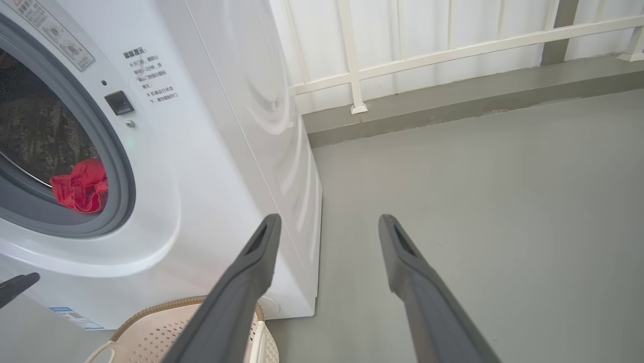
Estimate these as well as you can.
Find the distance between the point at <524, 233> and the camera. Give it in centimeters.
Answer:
53.4 centimeters
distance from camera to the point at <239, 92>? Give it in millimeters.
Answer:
307 millimeters
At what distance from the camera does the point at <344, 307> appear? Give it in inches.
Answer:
20.2 inches
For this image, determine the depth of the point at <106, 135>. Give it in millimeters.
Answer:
269 millimeters
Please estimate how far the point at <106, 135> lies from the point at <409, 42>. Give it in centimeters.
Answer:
114.8 centimeters
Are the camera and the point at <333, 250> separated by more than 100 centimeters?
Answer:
Nope
